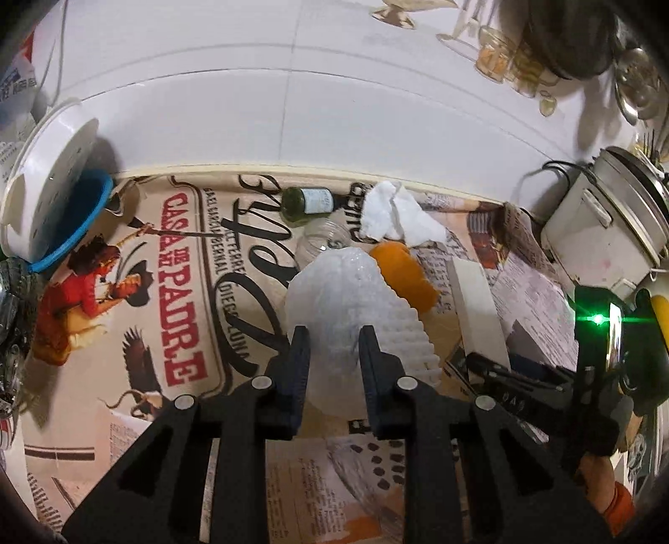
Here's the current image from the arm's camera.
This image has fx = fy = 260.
Give an estimate of the distance between the point at (333, 234) and the point at (243, 261). Use centimeters. -> 11 cm
depth from camera for the point at (322, 122)
Use centimeters. -> 26 cm
The point at (494, 288) from the point at (342, 185), distance? Use centimeters. -> 24 cm
